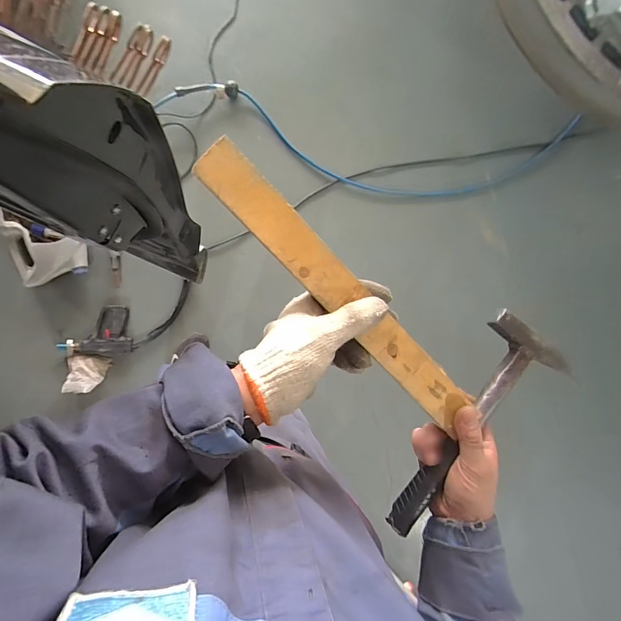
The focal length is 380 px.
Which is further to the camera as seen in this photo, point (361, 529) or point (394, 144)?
point (394, 144)

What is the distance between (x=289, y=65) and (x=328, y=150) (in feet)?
1.256

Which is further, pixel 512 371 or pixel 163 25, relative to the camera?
pixel 163 25

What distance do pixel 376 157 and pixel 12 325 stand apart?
1.612 meters

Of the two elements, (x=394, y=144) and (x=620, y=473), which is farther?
(x=394, y=144)

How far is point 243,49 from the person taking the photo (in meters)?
1.611

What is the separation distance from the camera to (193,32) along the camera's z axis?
4.834 feet

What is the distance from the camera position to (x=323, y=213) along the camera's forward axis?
1.752 m

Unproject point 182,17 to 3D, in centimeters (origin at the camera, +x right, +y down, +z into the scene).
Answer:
(-48.8, -111.2, 143.9)

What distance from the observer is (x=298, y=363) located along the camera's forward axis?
0.305 m

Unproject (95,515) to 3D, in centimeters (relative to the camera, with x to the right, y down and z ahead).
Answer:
(-14.6, 13.9, 25.7)

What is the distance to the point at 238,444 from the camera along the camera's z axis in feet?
0.958

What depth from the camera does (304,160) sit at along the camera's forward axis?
1633 millimetres

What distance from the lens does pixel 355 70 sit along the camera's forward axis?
1599 mm

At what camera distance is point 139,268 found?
144.0cm

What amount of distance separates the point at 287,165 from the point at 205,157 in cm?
141.4

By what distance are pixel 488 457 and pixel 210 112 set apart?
1.597 m

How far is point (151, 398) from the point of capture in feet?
0.984

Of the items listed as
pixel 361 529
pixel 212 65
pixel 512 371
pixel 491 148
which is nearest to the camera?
pixel 361 529

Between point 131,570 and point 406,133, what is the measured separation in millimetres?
1778

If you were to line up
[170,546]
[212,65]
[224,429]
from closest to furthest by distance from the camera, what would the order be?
1. [170,546]
2. [224,429]
3. [212,65]

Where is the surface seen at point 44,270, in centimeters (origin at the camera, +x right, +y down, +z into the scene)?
(-93.6, -14.1, 133.6)

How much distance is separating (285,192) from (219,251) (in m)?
0.375
